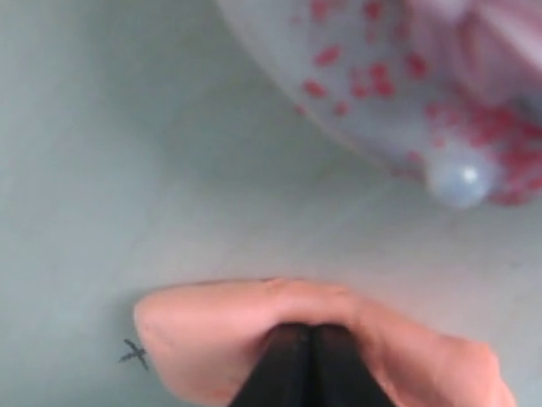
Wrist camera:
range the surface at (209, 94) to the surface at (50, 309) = 5.8 centimetres
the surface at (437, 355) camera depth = 10.9 centimetres
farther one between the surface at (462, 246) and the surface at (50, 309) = the surface at (50, 309)
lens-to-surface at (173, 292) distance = 11.4 centimetres
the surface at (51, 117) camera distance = 9.7 centimetres
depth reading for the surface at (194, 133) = 9.5 centimetres
